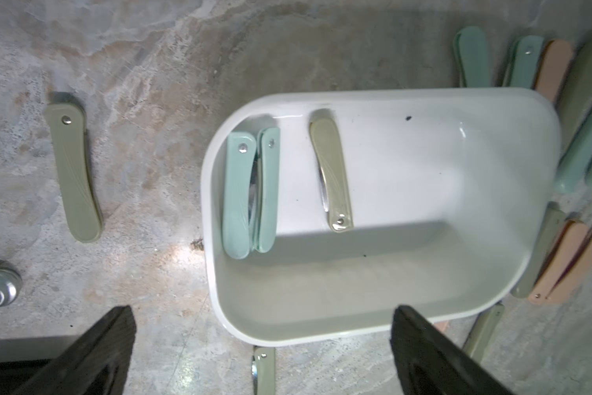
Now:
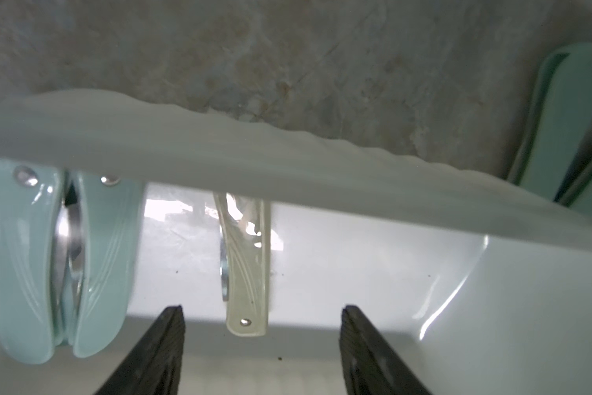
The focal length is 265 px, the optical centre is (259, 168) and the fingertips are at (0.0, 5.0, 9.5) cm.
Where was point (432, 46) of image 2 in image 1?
[396, 49]
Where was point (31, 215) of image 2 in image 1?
[243, 166]
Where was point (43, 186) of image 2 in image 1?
[249, 151]
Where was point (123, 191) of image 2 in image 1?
[274, 150]
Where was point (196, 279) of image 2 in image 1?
[308, 203]
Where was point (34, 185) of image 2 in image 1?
[245, 152]
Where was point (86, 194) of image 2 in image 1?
[264, 154]
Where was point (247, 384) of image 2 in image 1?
[349, 272]
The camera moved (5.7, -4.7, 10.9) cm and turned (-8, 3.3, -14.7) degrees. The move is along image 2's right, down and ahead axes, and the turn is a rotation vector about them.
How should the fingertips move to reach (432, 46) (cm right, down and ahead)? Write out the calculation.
Same point in image 1: (396, 49)
Lens distortion: small, but non-square pixels can throw off triangulation
Depth by eye: about 10.2 cm
Right of the camera: about 6.7 cm
Down from the camera: about -4.4 cm
Offset = (right, down, depth) - fingertips = (6.7, -4.4, 10.2) - (0.0, 5.0, 9.5) = (6.7, -9.4, 0.7) cm
Would the fingertips close on that exact spot? no
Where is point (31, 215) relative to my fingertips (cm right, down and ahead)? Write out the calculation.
Same point in image 1: (243, 166)
Lens distortion: small
Corrected for the turn = (243, 166) rotated by (8, -3.3, 14.7) degrees = (233, 123)
Parallax in x = 233 - 31 = 202 px
Pixels from centre = 233 - 259 = -26 px
Depth = (focal length * move right - pixels from centre * move ahead) / parallax = (265 * 5.7 - (-26) * 10.9) / 202 = (1510.5 - (-283.4)) / 202 = 1793.9 / 202 = 8.9 cm
Right of the camera = (x - centre x) * depth / focal length = (31 - 259) * 8.9 / 265 = -7.7 cm
Down from the camera = (y - centre y) * depth / focal length = (215 - 168) * 8.9 / 265 = 1.6 cm
Offset = (right, down, depth) - fingertips = (-7.7, 1.6, 8.9) - (0.0, 5.0, 9.5) = (-7.7, -3.4, -0.6) cm
Would the fingertips close on that exact spot? no
